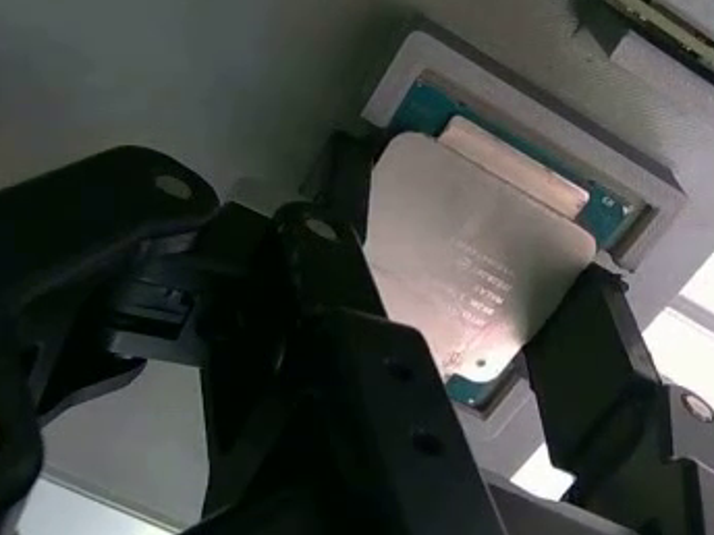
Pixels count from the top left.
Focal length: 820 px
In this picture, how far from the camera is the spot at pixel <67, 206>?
approximately 3.8 inches
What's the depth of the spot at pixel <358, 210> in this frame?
approximately 4.9 inches
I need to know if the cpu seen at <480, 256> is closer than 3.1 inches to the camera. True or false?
false
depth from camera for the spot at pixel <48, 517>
approximately 8.5 inches
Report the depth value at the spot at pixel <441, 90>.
approximately 5.3 inches
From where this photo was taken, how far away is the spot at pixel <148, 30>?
approximately 5.8 inches
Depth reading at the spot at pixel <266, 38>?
approximately 5.8 inches
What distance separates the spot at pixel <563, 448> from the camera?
approximately 5.2 inches
